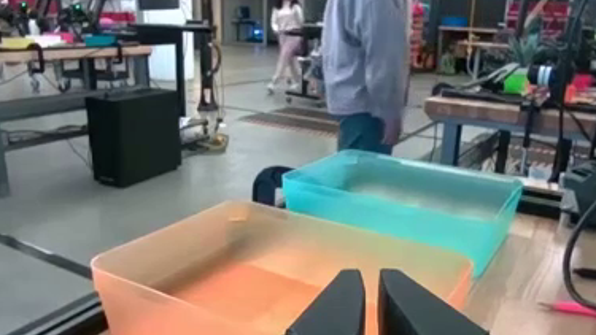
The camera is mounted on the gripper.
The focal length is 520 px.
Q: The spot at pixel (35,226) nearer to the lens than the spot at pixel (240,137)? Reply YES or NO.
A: YES
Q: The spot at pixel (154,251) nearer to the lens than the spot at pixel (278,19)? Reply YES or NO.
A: YES
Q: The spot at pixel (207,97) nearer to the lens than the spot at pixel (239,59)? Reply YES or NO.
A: YES
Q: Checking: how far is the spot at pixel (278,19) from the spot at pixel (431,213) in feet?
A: 15.3 feet
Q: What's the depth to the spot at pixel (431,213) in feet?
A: 1.7 feet
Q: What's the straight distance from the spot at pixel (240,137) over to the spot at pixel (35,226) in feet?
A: 7.1 feet
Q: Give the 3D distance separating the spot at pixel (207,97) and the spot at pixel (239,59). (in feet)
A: 3.5 feet
